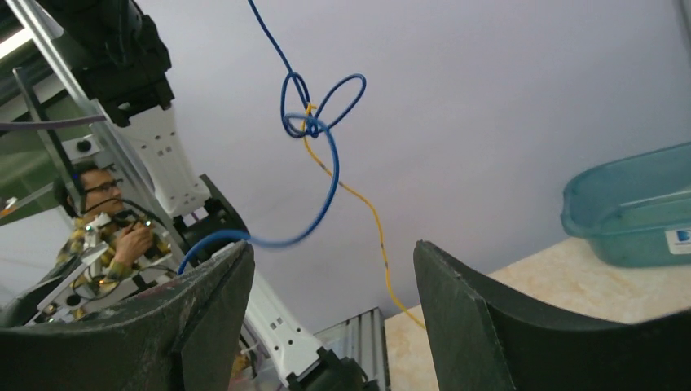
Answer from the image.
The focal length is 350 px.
What's the depth of point 377,226 in this frame?
A: 72.0 cm
B: 33.6 cm
Answer:
A: 72.0 cm
Point 115,110 and point 8,230: how much farther off is the second one?
A: 44.8 cm
B: 134.7 cm
C: 233.4 cm
D: 77.7 cm
Answer:
C: 233.4 cm
Give the 3D distance separating point 473,79 and point 129,304.
A: 67.3 cm
B: 46.4 cm
Answer:
A: 67.3 cm
How much is the distance from point 256,129 to point 377,226?
A: 62.1 cm
B: 30.7 cm
Answer:
B: 30.7 cm
What's the distance to point 395,46 from the camera position?
A: 128.5 cm
B: 15.3 cm
C: 31.1 cm
D: 63.2 cm
Answer:
D: 63.2 cm
For this image, determine the depth of point 129,304.
A: 8.1 cm
B: 4.1 cm
Answer:
A: 8.1 cm
Find the depth of point 473,79.
A: 64.1 cm
B: 28.2 cm
C: 42.5 cm
D: 96.7 cm
Answer:
A: 64.1 cm
